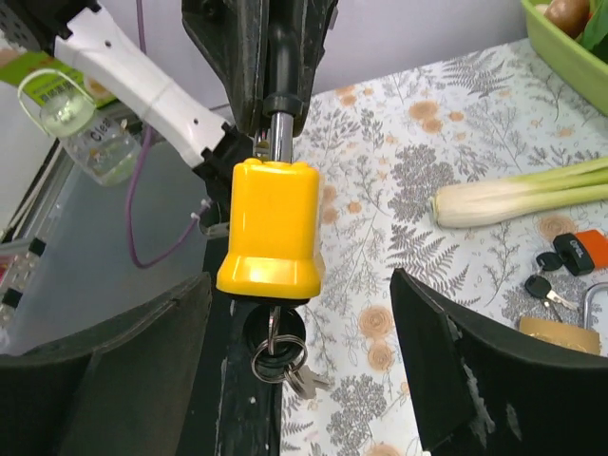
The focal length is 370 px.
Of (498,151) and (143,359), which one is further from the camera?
(498,151)

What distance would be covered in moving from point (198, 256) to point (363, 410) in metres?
0.337

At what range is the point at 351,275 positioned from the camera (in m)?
0.481

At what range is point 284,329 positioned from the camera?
11.0 cm

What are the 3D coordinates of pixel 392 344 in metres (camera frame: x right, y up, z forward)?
(0.099, -0.126, 0.417)

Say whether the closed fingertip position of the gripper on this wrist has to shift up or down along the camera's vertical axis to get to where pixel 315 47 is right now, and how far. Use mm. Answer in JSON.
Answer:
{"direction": "up", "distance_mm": 74}

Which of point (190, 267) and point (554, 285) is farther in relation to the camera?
point (190, 267)

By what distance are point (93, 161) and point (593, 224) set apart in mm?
806

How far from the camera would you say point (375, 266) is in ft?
1.565

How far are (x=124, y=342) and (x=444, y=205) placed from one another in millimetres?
426

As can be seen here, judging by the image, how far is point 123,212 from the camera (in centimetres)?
71.2

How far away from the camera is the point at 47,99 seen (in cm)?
69.7

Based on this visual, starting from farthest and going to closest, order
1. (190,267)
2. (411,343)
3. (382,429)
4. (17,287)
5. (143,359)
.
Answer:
1. (17,287)
2. (190,267)
3. (382,429)
4. (411,343)
5. (143,359)

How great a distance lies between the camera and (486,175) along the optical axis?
0.500 m

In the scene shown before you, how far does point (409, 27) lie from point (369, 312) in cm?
52.0

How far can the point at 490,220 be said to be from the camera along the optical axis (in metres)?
0.440

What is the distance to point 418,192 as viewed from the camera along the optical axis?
1.706 ft

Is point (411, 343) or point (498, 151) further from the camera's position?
point (498, 151)

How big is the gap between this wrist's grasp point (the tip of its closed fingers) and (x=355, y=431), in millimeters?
301

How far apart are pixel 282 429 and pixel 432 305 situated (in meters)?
0.361

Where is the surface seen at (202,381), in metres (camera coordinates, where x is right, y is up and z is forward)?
(-0.127, -0.186, 0.463)

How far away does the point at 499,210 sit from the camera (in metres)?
0.431

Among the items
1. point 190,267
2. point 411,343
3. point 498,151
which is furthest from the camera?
point 190,267

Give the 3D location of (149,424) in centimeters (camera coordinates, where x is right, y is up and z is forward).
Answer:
(-3.8, -4.7, 9.1)

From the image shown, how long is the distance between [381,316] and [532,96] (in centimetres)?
40.7

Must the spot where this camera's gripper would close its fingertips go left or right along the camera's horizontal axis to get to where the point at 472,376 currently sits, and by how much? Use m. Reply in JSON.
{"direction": "right", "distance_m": 0.037}

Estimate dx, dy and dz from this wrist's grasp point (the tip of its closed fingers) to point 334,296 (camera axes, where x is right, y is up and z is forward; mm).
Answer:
(40, -63, 323)
